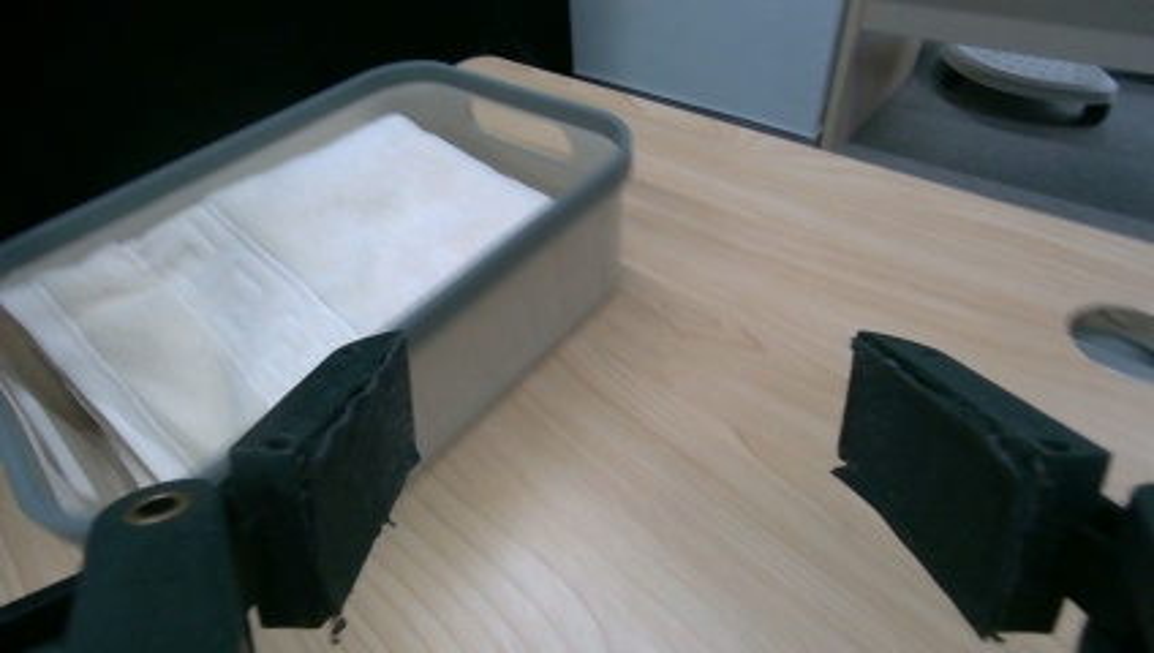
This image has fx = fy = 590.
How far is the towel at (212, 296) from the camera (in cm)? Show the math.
Real size ≈ 20.5 cm
Edges: (80, 401), (422, 132)
Apparent size = √((422 − 80)² + (401 − 132)²) = 435 px
Depth = focal length × real size / apparent size = 590 × 20.5 / 435 = 27.8 cm
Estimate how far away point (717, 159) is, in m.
0.417
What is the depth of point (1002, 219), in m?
0.345
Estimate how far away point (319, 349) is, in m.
0.246
